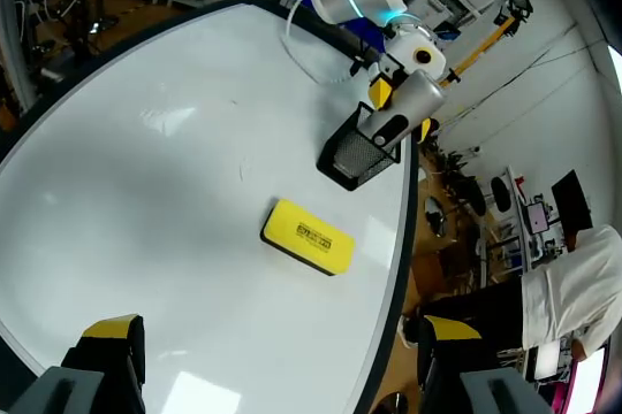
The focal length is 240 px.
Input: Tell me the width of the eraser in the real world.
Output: ~5.2 cm
